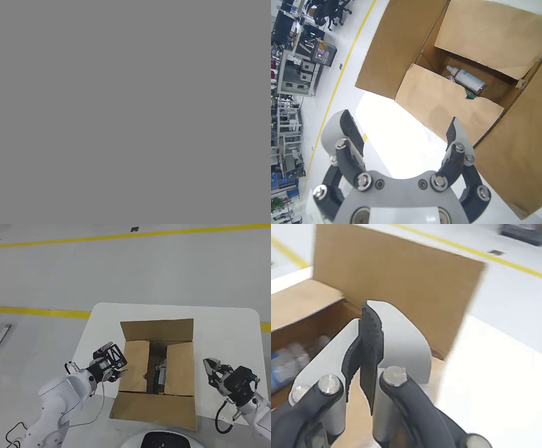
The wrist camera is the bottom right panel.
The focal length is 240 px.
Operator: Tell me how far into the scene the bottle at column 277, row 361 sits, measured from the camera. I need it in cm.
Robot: Roughly 41.0 centimeters.
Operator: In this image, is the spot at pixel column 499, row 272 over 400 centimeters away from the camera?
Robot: No
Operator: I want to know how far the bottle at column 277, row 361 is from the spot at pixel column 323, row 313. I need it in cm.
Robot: My estimate is 12.4 centimeters.
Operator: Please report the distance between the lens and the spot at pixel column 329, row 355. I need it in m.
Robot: The spot at pixel column 329, row 355 sits about 0.099 meters away.
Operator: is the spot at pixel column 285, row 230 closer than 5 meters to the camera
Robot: Yes
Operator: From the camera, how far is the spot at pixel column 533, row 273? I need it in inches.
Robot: Looks like 86.1 inches.
